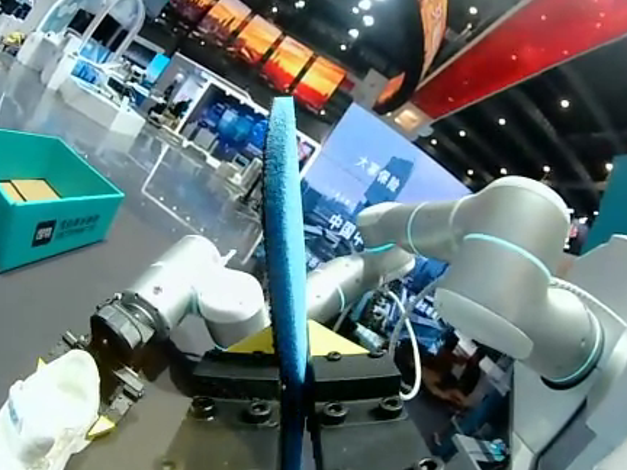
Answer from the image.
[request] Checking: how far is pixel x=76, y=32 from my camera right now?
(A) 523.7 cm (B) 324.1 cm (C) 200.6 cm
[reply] B
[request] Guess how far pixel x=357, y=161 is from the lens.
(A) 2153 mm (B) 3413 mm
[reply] A
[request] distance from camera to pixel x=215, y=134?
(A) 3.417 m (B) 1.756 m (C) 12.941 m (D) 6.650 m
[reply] D
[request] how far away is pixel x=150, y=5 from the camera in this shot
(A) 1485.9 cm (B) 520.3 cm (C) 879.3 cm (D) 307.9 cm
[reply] B
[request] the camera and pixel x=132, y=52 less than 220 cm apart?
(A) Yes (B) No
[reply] B
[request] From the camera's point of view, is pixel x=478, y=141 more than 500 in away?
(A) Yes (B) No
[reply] B
